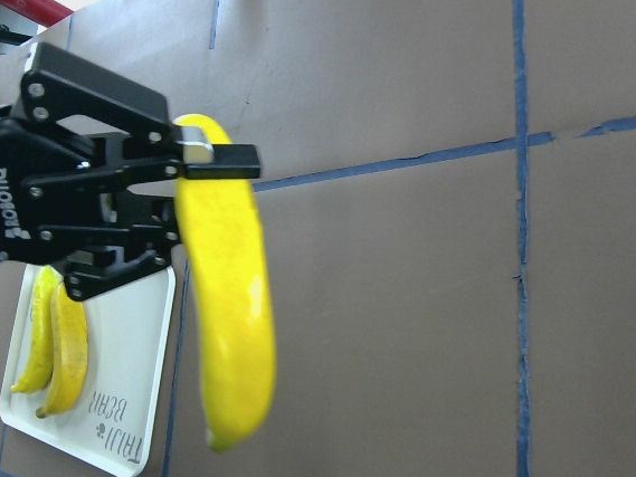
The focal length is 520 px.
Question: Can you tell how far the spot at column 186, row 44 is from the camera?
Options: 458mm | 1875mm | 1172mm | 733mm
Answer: 733mm

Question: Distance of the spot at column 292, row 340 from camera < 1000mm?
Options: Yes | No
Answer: Yes

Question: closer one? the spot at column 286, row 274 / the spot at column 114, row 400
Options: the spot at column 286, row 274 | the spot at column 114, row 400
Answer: the spot at column 286, row 274

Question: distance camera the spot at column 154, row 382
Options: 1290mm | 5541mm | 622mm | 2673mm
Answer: 622mm

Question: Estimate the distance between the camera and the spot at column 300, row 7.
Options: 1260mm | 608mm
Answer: 608mm

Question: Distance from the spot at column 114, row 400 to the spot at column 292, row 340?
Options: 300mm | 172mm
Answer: 300mm

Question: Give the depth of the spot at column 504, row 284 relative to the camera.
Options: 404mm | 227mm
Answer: 404mm

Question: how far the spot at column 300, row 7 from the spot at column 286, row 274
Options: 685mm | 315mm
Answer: 315mm

